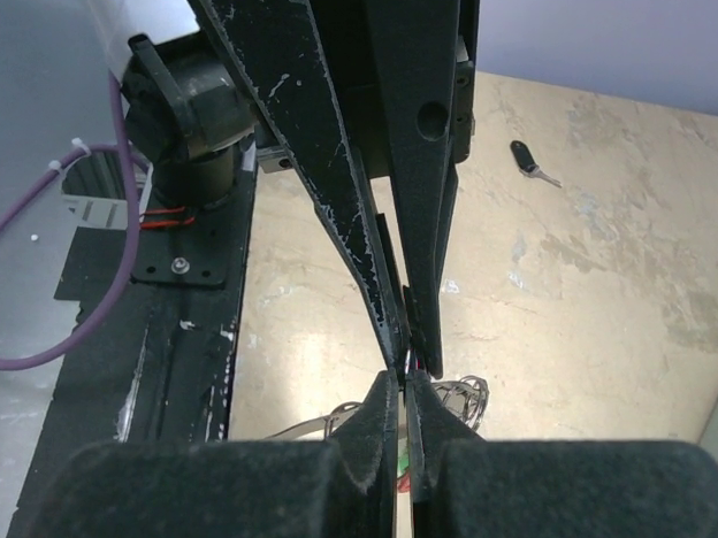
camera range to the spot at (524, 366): 42 centimetres
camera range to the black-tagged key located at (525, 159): 56 centimetres
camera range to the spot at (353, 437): 9 centimetres
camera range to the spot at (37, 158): 45 centimetres
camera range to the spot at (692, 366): 45 centimetres
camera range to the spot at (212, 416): 36 centimetres
